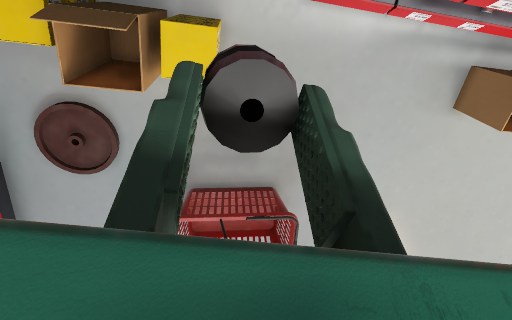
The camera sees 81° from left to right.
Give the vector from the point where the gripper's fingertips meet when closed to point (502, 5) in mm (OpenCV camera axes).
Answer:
(433, -233, 378)

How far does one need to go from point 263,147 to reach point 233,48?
51 mm

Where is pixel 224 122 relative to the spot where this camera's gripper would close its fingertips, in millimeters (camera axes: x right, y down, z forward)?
(-10, 21, -19)

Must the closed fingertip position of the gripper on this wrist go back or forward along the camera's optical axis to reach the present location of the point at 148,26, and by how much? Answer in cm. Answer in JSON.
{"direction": "forward", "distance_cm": 52.9}

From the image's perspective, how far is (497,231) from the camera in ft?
4.577

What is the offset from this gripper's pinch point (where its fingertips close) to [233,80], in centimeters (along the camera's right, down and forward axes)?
(-0.5, 0.5, -2.6)

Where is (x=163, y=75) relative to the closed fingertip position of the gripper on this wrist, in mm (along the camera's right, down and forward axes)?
(-206, -155, 534)

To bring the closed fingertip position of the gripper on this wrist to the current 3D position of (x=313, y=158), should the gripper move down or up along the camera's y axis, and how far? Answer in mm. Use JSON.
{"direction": "down", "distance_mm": 36}

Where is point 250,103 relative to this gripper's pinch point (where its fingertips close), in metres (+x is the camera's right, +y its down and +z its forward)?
(0.001, 0.008, 0.006)

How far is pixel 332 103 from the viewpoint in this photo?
1.034 metres

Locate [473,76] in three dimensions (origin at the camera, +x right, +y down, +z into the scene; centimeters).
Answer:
(72.5, -27.9, 99.6)

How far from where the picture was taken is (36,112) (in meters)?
0.970

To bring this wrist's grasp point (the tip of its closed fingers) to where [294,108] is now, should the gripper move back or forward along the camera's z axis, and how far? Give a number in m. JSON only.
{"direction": "back", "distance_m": 0.018}

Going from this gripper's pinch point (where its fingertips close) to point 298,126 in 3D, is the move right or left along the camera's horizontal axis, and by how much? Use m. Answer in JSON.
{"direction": "right", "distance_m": 0.022}

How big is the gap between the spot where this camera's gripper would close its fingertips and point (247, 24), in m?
0.839

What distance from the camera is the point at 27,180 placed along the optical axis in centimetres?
108.4

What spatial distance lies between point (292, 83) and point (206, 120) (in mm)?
38

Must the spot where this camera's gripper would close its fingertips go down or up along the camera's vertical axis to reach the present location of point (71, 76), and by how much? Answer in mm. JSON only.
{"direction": "up", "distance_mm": 153}

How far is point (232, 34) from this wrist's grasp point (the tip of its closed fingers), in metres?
0.840

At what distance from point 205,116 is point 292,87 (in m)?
0.037
